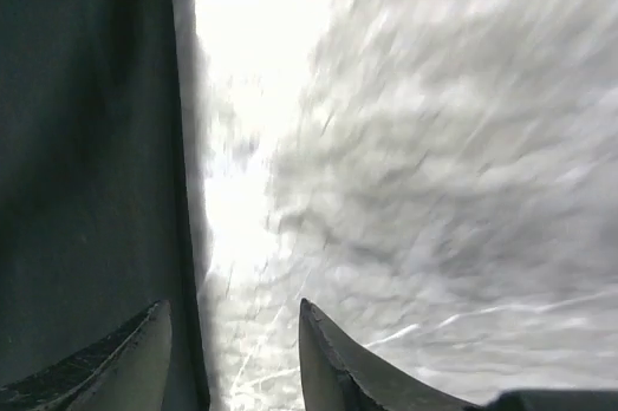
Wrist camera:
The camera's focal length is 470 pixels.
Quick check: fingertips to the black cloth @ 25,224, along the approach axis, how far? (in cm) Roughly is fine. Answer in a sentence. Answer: For the fingertips to be even with the black cloth @ 25,224, the arm must advance 6 centimeters.
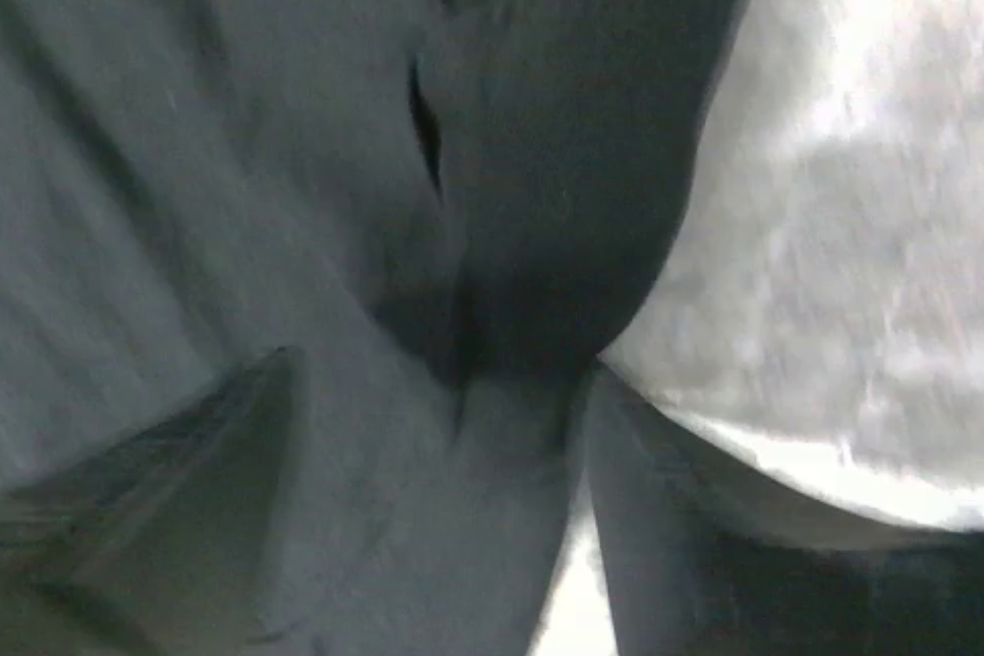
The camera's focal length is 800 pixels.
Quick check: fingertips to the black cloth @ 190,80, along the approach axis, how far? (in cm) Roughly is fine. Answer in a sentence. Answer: For the fingertips to be even with the black cloth @ 190,80, the arm must advance 5 centimeters.
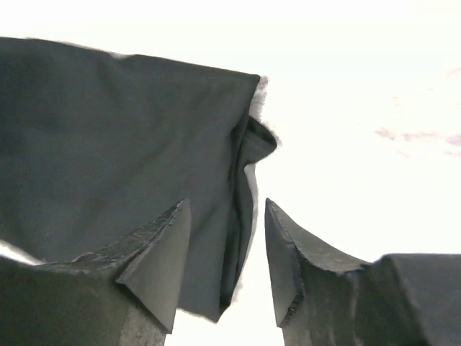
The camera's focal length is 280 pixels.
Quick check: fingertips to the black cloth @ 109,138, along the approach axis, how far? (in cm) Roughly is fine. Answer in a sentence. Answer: For the fingertips to be even with the black cloth @ 109,138, the arm must advance 10 centimeters.
